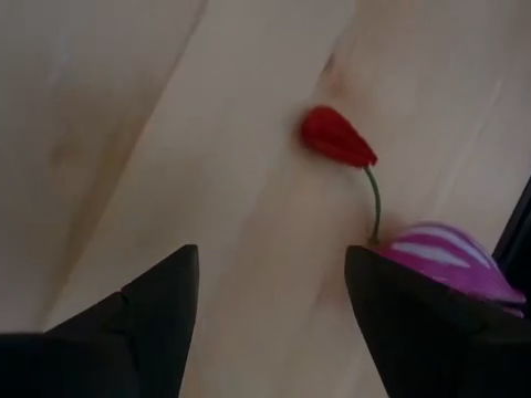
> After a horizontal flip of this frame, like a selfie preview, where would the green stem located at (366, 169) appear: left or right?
left
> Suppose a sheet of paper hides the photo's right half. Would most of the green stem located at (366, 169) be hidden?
yes
